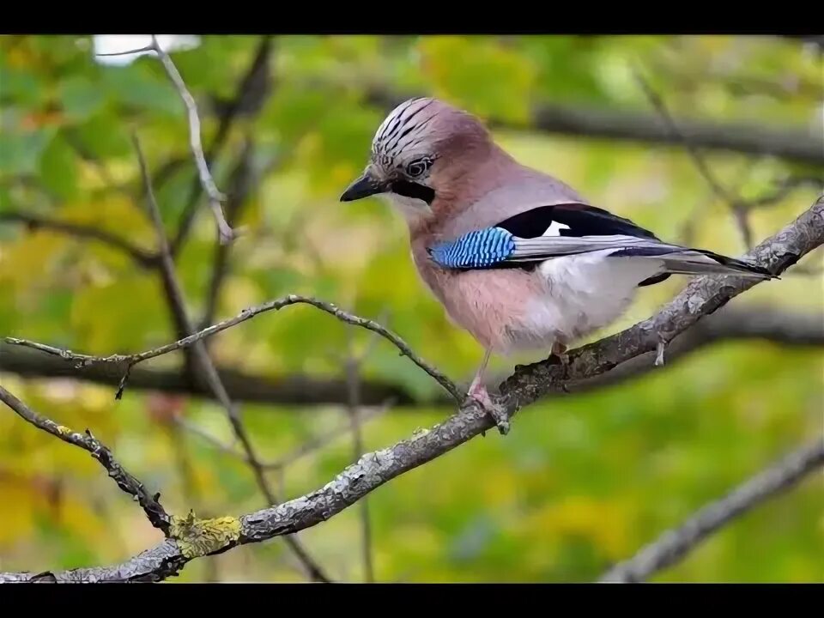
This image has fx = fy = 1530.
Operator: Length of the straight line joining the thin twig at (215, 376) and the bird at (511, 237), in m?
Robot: roughly 0.293 m
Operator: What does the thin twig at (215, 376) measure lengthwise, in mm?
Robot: It measures roughly 364 mm.
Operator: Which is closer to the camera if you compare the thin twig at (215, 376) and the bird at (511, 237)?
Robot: The bird is nearer the lens.
